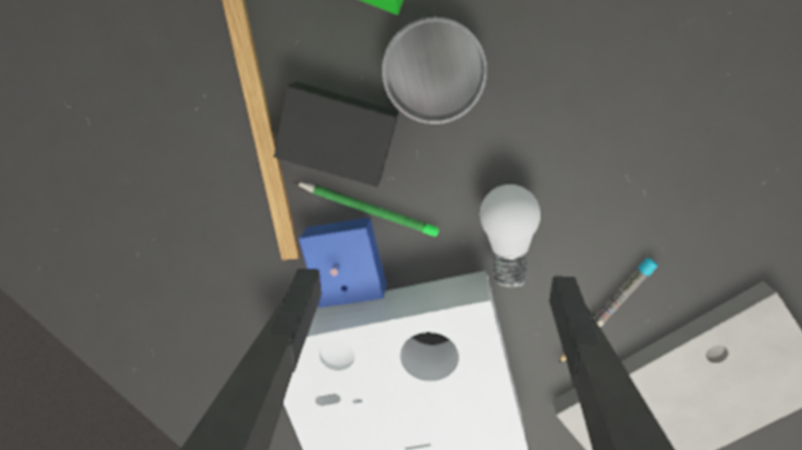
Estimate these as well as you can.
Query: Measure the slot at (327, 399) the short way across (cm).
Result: 1.1
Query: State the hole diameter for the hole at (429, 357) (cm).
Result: 4.6
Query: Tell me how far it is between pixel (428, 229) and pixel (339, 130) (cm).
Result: 10.4
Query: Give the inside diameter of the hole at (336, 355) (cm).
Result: 2.8
